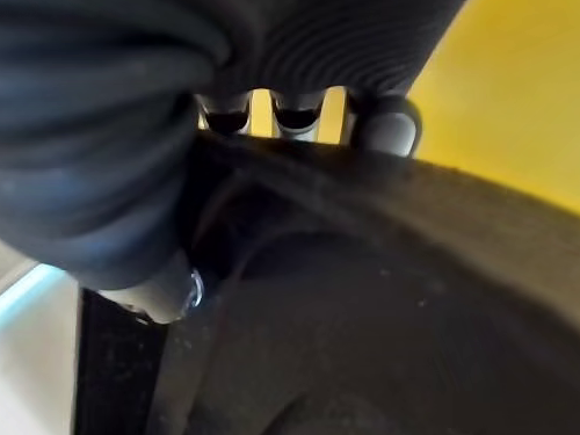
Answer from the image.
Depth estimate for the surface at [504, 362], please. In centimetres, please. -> Depth: 8.5 centimetres.
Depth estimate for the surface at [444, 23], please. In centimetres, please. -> Around 7.6 centimetres.
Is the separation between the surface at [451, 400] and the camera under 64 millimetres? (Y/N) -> N
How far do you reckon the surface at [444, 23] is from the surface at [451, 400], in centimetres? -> Roughly 8.6 centimetres.
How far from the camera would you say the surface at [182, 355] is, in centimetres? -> It's 15.2 centimetres away.
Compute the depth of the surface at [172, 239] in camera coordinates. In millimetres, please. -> 89 millimetres from the camera.
